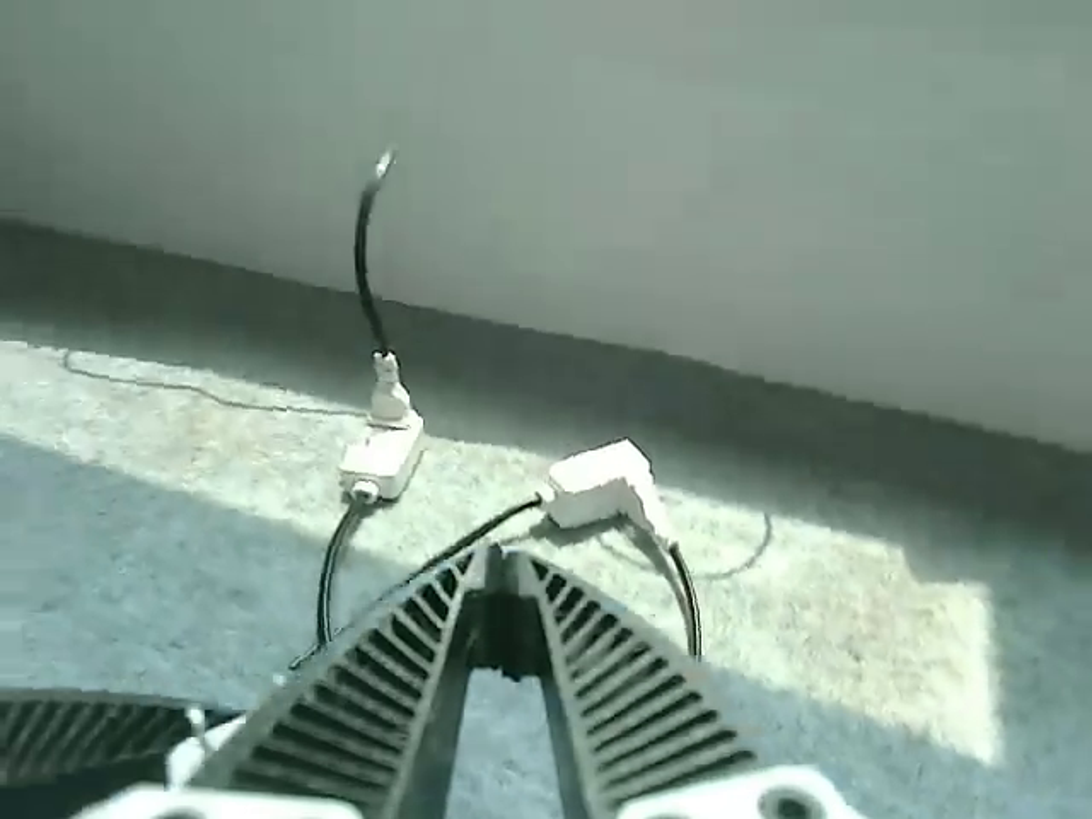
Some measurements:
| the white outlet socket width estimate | 33 millimeters |
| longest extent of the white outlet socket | 52 millimeters |
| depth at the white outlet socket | 356 millimeters |
